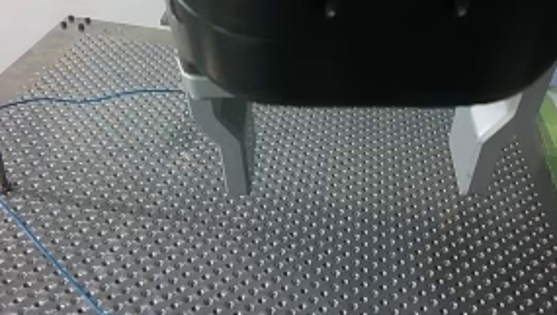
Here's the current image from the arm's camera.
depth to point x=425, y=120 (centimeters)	88.9
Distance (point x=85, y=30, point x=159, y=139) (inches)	14.4
